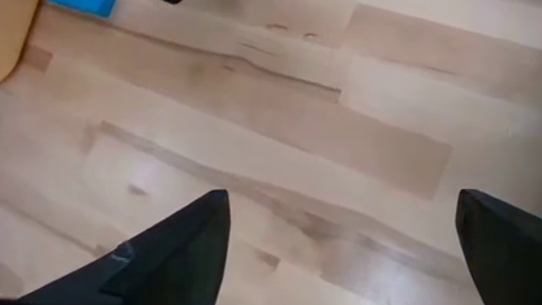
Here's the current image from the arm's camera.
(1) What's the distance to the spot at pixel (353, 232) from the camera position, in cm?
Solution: From where the picture was taken, the spot at pixel (353, 232) is about 32.8 cm away.
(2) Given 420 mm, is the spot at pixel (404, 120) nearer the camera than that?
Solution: yep
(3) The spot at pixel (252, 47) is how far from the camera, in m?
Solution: Along the camera's viewing axis, the spot at pixel (252, 47) is 0.380 m out.
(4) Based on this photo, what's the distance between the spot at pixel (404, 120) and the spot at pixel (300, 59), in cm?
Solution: The 3D distance between the spot at pixel (404, 120) and the spot at pixel (300, 59) comes to 10.4 cm.
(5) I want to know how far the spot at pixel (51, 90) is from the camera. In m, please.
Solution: The spot at pixel (51, 90) lies at roughly 0.469 m from the camera.
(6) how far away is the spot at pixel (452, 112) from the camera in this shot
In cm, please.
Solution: The range from the camera to the spot at pixel (452, 112) is 30.7 cm.
